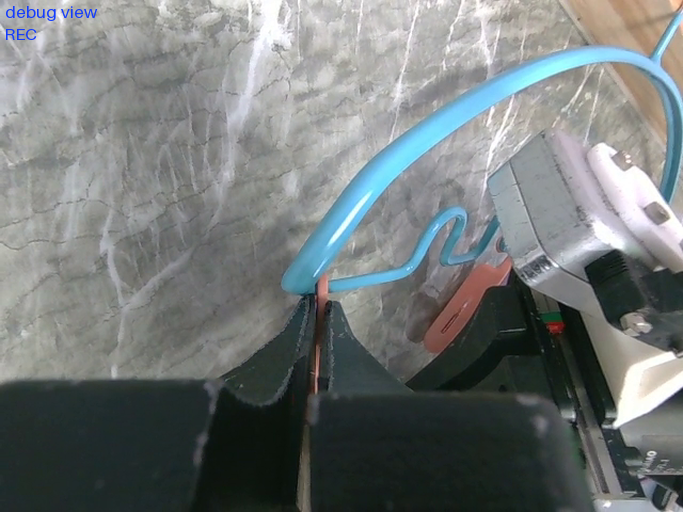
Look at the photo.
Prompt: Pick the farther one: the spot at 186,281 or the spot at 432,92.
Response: spot at 432,92

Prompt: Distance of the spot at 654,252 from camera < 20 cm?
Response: yes

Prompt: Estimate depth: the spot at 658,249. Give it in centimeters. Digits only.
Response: 8.8

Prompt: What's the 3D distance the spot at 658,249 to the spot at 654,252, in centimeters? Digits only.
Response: 0.1

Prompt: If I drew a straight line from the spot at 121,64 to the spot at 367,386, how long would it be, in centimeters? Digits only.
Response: 12.0

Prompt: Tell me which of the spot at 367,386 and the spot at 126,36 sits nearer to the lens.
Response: spot at 367,386

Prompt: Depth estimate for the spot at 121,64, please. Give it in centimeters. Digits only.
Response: 12.6

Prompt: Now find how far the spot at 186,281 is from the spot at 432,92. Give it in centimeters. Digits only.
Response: 14.3

